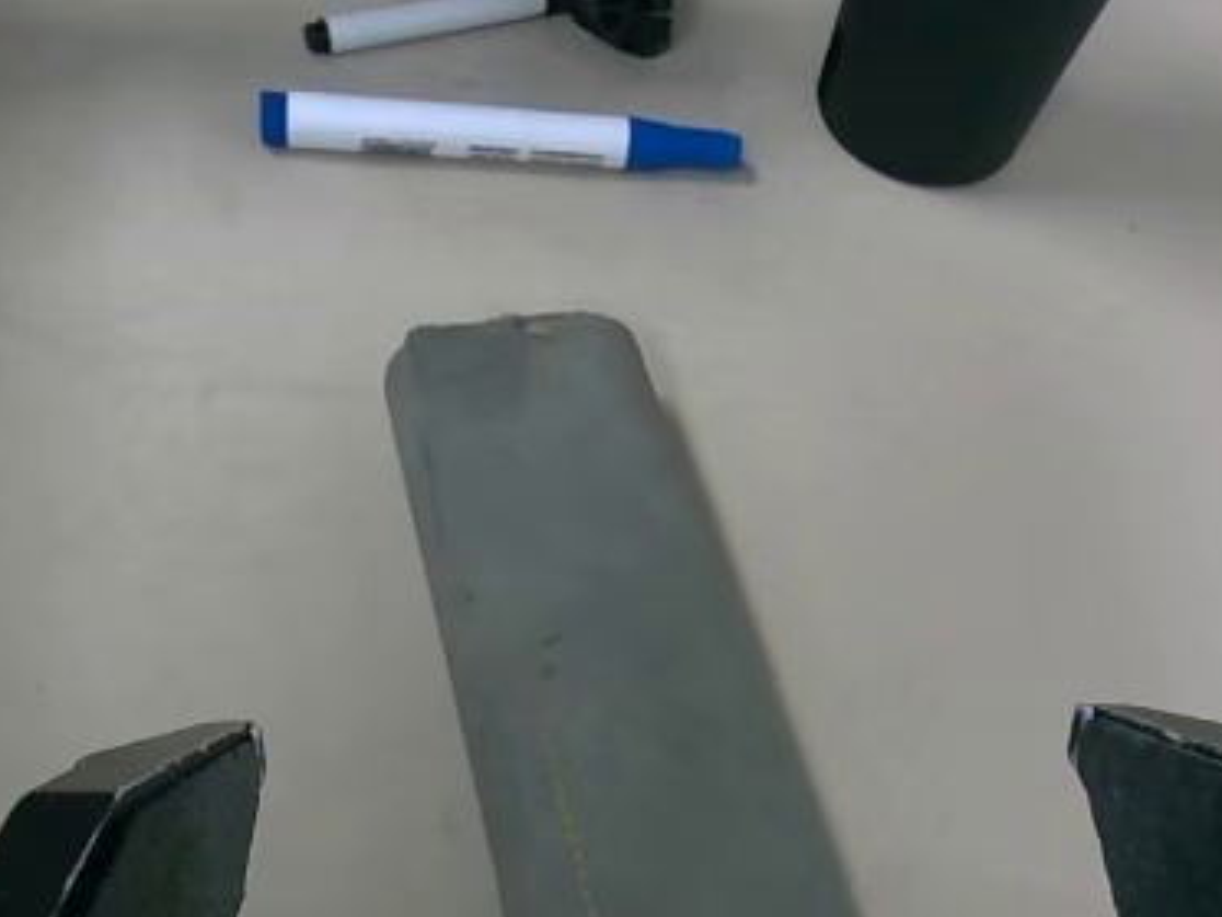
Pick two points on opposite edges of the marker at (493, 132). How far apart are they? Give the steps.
True span ~ 12.0 cm
Edges: (259, 119), (741, 146)
Apparent span = sqrt((741 - 259)**2 + (146 - 119)**2) = 483 px
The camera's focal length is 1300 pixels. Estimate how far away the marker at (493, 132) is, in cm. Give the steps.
Distance = focal length * true span / apparent span = 1300 * 12.0 / 483 = 32.3 cm
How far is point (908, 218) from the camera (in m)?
0.329
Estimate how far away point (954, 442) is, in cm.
29.4
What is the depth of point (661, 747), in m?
0.245
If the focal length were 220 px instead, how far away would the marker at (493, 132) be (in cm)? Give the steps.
Distance = focal length * true span / apparent span = 220 * 12.0 / 483 = 5.5 cm
